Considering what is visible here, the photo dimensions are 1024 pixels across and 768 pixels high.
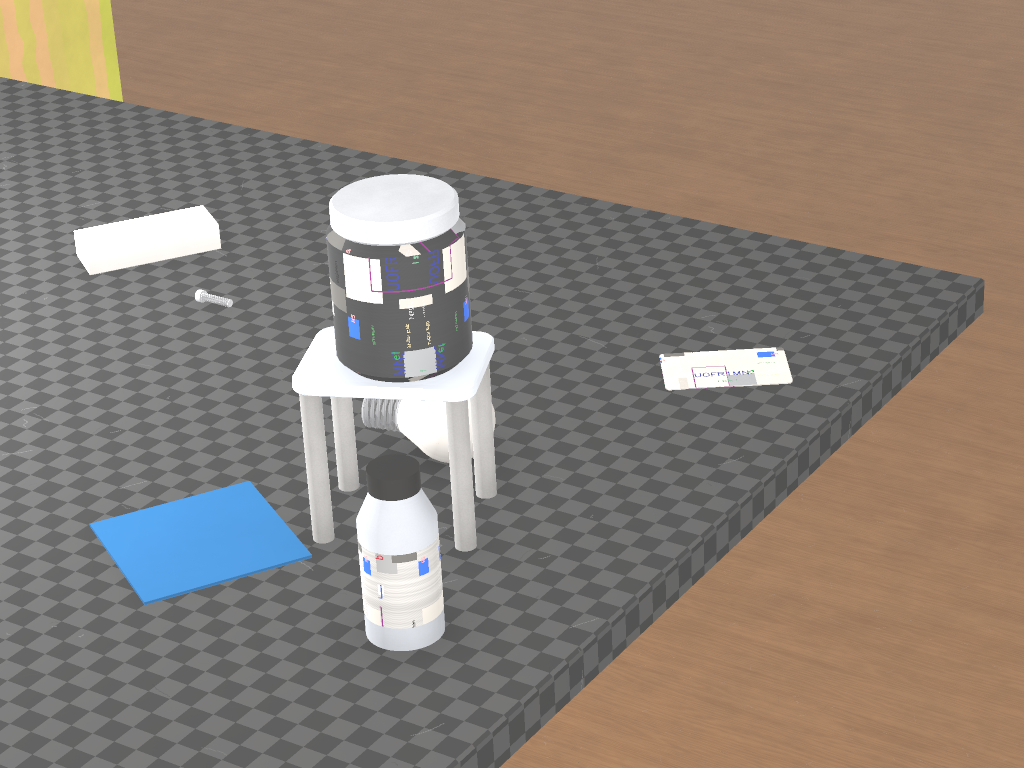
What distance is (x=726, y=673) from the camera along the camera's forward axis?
265.4 cm

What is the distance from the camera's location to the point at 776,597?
278.3 cm

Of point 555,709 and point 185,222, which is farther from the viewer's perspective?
point 185,222

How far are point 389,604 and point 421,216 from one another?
221 mm

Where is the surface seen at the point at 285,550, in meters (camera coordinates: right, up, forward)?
(-0.137, -0.101, 1.517)

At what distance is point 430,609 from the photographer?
4.627 feet

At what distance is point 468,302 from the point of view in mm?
1478

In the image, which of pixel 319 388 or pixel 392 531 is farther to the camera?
pixel 319 388

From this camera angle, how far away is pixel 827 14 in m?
4.530

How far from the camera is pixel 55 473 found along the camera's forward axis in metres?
1.622

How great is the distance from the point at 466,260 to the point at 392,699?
10.46 inches

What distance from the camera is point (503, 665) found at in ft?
4.584

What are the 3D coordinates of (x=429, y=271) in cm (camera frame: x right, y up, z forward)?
(-4.7, 6.5, 143.8)

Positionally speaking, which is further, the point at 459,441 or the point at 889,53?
the point at 889,53

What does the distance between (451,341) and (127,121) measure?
2.654 feet

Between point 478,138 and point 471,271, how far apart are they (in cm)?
221.7

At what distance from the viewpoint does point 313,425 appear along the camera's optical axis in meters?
1.489
